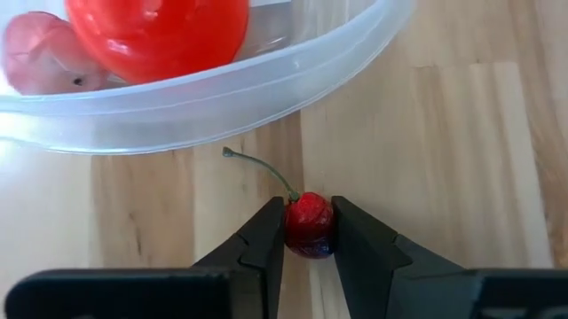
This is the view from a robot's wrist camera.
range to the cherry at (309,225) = 3.6 inches.
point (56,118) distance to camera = 4.1 inches.
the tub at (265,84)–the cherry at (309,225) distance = 2.0 inches.
